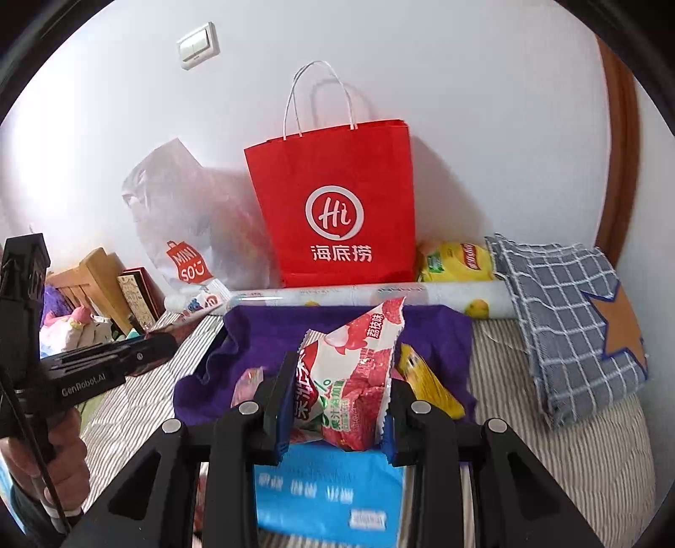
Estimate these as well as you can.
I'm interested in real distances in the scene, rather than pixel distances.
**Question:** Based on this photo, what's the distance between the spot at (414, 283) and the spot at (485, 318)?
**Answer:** 0.125m.

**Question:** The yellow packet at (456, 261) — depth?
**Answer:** 0.405m.

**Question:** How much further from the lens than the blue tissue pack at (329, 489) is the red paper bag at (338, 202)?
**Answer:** 0.185m.

